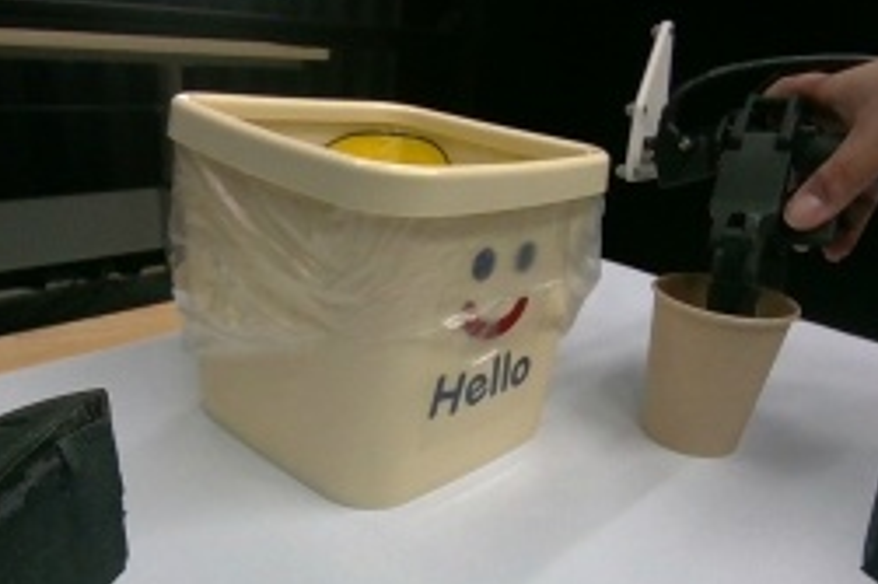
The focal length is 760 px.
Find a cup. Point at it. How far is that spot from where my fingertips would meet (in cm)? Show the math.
Where the fingertips would meet: at (488, 446), depth: about 11.4 cm
Cup: at (715, 351), depth: about 37.0 cm
Forward = object depth - fingertip depth = 37.0 - 11.4 = 25.6 cm
Right of the fingertips: about 13.3 cm
Down from the fingertips: about -2.9 cm
Distance = sqrt(forward^2 + right^2 + down^2) = sqrt(25.6^2 + 13.3^2 + (-2.9)^2) = 29.0 cm
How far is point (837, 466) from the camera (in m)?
0.410
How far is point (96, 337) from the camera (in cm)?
50.5
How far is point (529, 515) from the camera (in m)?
0.339
